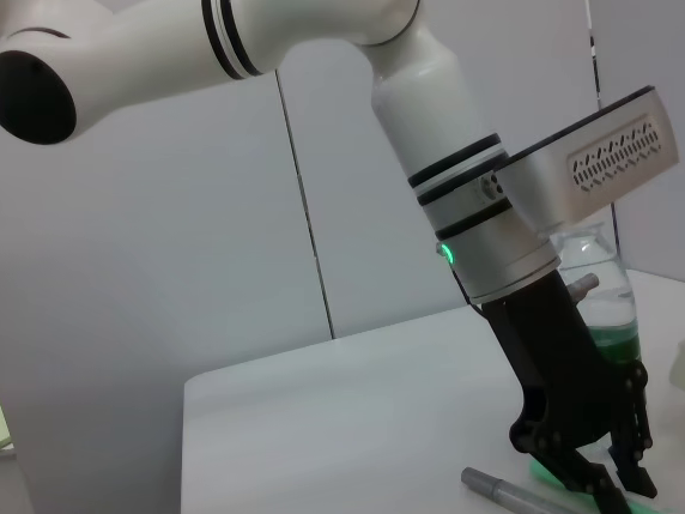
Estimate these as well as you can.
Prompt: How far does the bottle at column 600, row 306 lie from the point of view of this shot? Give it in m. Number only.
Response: 0.481

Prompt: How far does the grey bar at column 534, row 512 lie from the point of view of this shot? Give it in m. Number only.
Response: 0.435

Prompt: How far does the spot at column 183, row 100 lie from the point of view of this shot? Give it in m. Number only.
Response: 0.849

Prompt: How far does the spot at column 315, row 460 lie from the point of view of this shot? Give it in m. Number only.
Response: 0.582

